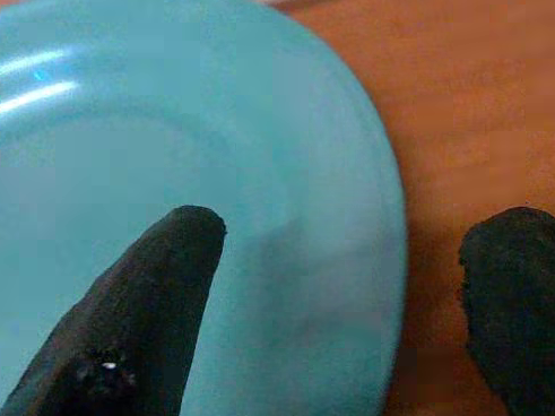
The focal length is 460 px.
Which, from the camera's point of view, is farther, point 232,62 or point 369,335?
point 232,62

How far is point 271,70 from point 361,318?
0.086 meters

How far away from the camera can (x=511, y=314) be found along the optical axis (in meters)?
0.076

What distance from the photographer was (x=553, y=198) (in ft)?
0.426

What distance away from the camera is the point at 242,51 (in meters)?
0.157

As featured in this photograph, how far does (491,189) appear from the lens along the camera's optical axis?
5.34 inches

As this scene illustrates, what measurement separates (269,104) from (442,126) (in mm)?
60

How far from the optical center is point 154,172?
158mm

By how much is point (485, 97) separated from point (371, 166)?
2.70 inches

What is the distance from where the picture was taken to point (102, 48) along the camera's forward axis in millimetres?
184

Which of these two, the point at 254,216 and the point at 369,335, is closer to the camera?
the point at 369,335

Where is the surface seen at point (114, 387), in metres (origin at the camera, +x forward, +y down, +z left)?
(0.062, 0.023, 0.021)

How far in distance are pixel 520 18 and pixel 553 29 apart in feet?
0.046

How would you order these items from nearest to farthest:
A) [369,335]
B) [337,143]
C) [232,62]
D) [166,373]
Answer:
1. [166,373]
2. [369,335]
3. [337,143]
4. [232,62]

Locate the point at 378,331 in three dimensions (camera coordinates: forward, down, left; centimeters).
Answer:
(9.8, 2.7, -2.2)

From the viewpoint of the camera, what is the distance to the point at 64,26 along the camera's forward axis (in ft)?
0.615

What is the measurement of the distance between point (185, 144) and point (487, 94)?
0.109 m

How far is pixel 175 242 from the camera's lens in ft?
0.278

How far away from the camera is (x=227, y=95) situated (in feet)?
0.521

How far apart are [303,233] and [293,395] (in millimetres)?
40

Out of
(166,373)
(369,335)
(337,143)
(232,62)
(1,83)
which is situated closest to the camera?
(166,373)

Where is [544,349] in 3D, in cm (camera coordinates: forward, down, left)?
(6.9, 2.2, -4.1)

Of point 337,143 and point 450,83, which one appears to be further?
point 450,83
